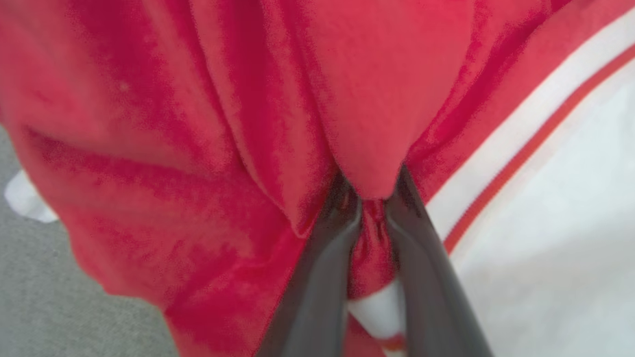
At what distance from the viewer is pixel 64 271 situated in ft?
0.433

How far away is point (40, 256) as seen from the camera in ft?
0.443

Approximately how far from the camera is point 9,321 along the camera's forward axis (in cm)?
13.9

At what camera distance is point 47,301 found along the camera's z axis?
134 mm

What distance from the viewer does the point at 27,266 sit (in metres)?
0.137

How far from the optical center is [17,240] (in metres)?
0.139

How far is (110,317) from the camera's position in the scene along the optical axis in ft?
0.418
